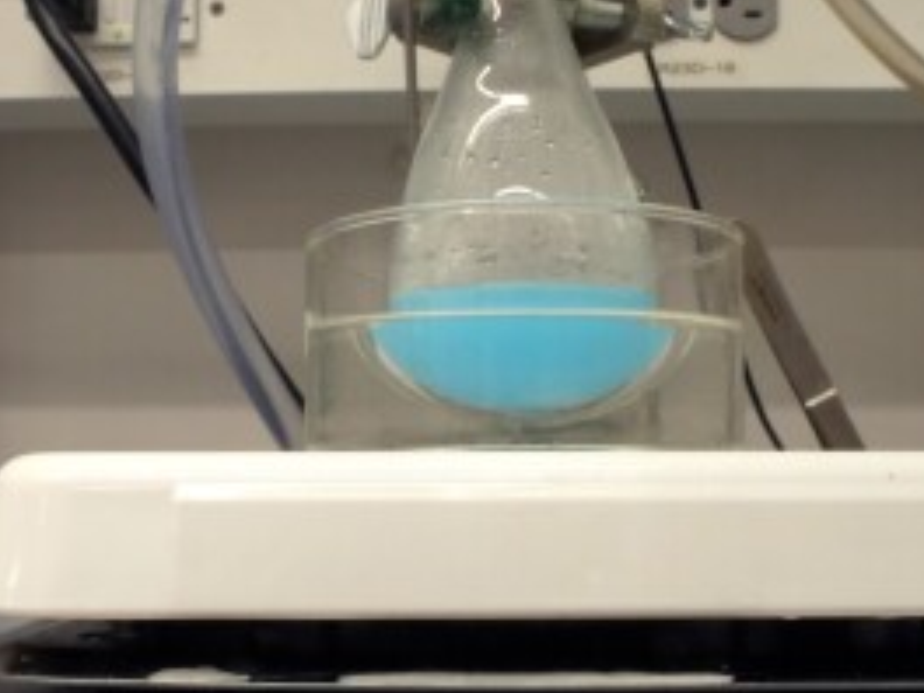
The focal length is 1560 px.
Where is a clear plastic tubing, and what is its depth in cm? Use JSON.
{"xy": [162, 15], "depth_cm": 56.1}
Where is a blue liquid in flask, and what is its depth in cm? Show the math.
Location: (523, 344)
Edge pixels: (376, 344), (666, 341)
Span in pixels = sqrt((666 - 376)^2 + (344 - 341)^2) = 290 px
Physical span ≈ 7.7 cm
Depth = focal length * physical span / span in pixels = 1560 * 7.7 / 290 = 41.4 cm
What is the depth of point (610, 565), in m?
0.343
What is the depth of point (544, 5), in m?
0.473
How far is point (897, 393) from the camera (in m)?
0.799
